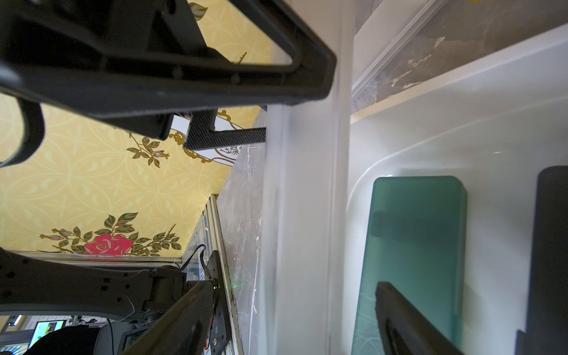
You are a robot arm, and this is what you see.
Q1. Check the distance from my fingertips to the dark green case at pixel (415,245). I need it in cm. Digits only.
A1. 11.7

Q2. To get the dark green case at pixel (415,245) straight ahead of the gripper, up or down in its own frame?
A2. down

